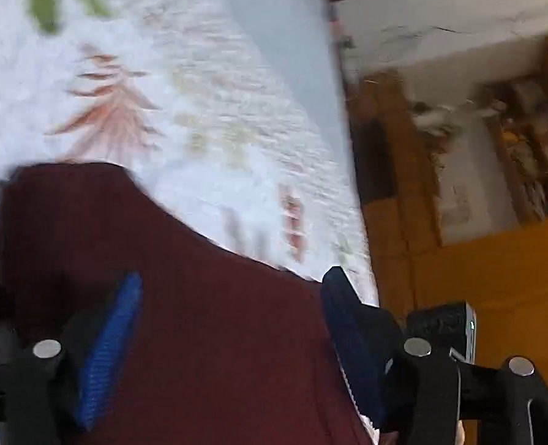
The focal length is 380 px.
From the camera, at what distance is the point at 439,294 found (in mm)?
1698

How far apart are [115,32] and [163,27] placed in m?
0.072

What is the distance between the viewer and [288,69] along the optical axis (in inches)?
23.66

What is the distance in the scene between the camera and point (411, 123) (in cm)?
211.0

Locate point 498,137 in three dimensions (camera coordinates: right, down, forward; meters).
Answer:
(1.625, -0.547, 2.295)

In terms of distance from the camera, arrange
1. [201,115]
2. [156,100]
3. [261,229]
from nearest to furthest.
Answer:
[156,100] → [201,115] → [261,229]

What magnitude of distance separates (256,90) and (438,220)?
5.515 ft

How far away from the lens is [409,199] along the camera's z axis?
1948mm

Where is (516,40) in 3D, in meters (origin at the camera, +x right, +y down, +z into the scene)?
(1.691, -1.144, 1.931)

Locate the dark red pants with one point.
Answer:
(206, 348)

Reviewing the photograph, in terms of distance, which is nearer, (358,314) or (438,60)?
(358,314)

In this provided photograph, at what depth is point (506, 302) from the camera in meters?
1.552

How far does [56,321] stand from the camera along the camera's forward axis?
131 mm

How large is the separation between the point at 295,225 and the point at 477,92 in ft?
8.504

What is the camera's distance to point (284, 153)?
0.479 meters

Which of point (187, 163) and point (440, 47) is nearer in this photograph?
point (187, 163)

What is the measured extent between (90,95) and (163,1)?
6.17 inches

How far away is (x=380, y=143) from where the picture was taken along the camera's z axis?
2.152m
